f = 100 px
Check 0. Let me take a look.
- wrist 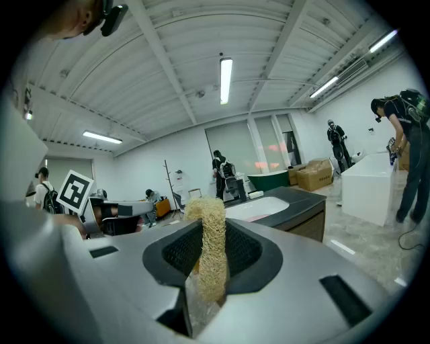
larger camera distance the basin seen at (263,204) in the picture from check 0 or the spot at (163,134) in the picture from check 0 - The spot at (163,134) in the picture from check 0
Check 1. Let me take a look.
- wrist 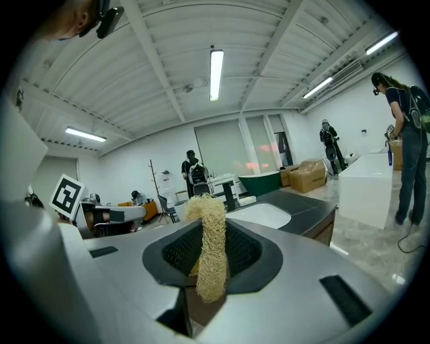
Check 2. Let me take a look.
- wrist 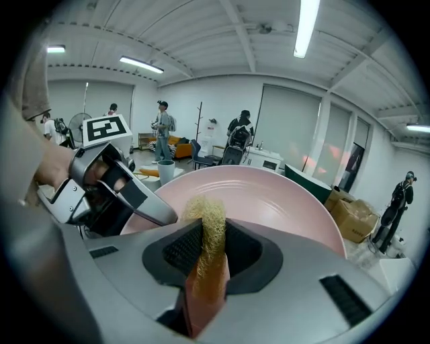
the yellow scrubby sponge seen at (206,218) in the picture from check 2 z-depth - 0.10m
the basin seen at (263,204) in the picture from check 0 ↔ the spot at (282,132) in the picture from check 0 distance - 3.98m
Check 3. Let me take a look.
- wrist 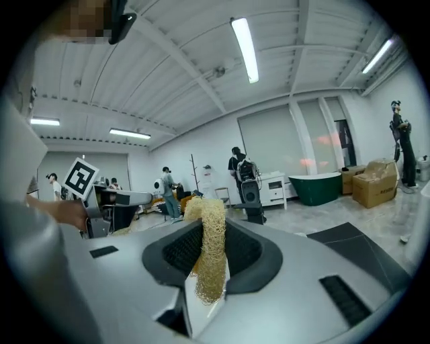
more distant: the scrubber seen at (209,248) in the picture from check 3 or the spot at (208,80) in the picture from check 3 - The spot at (208,80) in the picture from check 3
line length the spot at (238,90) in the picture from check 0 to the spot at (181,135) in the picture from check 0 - 2.28m
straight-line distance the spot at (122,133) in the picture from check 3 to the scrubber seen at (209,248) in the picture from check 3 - 3.23m
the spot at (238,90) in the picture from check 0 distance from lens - 2.23m
